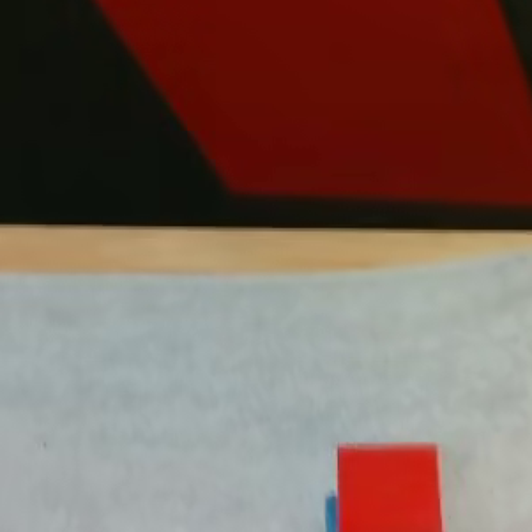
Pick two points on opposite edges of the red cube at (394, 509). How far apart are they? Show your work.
Real size ≈ 3.7 cm
Endpoints: (340, 509), (440, 509)
Size in the image = 440 - 340 = 100 px
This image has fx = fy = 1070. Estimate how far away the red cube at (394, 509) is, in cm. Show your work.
Depth = focal length · real size / size in the image = 1070 · 3.7 / 100 = 39.6 cm
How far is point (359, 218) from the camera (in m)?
1.027
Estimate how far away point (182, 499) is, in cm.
48.2
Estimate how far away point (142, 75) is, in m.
0.885
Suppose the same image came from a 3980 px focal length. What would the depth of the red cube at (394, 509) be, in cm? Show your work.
Depth = focal length · real size / size in the image = 3980 · 3.7 / 100 = 147.3 cm
